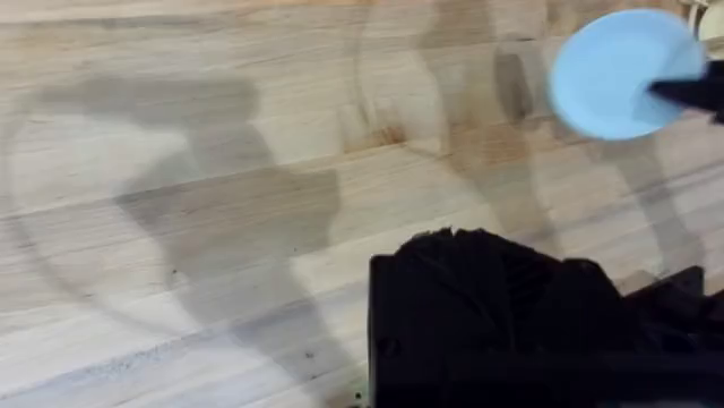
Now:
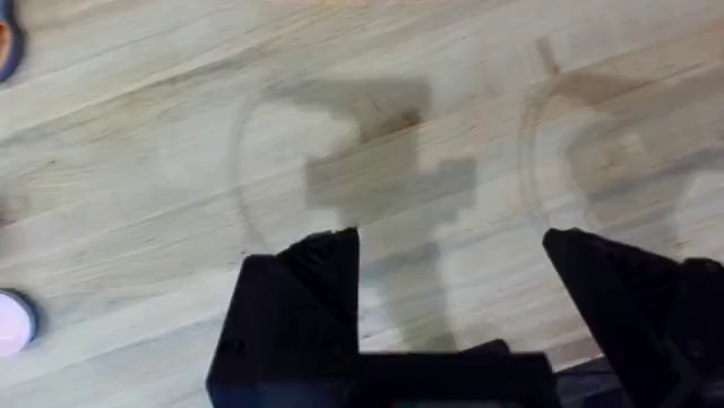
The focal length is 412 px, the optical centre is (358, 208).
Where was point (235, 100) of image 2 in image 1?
[198, 70]
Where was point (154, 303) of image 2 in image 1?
[17, 340]
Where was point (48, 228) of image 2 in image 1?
out of view
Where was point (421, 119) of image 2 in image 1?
[405, 137]
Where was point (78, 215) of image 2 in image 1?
out of view
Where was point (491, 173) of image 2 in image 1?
[459, 204]
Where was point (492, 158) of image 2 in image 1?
[462, 188]
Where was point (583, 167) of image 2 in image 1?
[531, 207]
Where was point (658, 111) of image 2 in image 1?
[587, 166]
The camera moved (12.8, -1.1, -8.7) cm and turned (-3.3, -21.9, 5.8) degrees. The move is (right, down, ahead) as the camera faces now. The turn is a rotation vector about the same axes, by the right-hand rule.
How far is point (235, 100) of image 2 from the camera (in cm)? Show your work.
Same point in image 1: (198, 70)
Lens distortion: small
Without the rotation = (198, 70) rotated by (3.3, 21.9, -5.8) degrees = (348, 63)
Shift in x = 348 - 235 = 113 px
Pixels from centre = 348 - 358 = -10 px
Depth = (focal length * move right - pixels from centre * move ahead) / shift = (412 * 12.8 - (-10) * (-8.7)) / 113 = (5273.6 - 87) / 113 = 5186.6 / 113 = 45.9 cm
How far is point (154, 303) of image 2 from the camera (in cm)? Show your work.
Same point in image 1: (17, 340)
Lens distortion: small
Without the rotation = (17, 340) rotated by (3.3, 21.9, -5.8) degrees = (239, 312)
Shift in x = 239 - 154 = 85 px
Pixels from centre = 239 - 358 = -119 px
Depth = (focal length * move right - pixels from centre * move ahead) / shift = (412 * 12.8 - (-119) * (-8.7)) / 85 = (5273.6 - 1035.3) / 85 = 4238.3 / 85 = 49.9 cm
